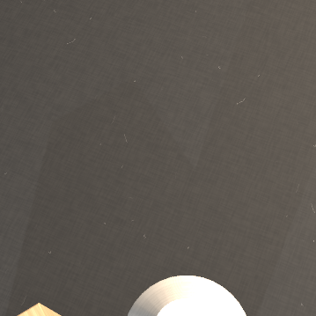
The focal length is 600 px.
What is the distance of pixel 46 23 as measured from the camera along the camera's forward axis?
0.524 m

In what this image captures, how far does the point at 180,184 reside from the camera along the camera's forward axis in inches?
18.26

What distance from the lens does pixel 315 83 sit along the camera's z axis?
489 mm

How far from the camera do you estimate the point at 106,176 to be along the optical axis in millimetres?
469

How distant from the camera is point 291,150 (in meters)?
0.469

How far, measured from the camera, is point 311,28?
50.8 cm

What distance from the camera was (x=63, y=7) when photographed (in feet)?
1.735

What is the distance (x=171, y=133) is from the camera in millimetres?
480
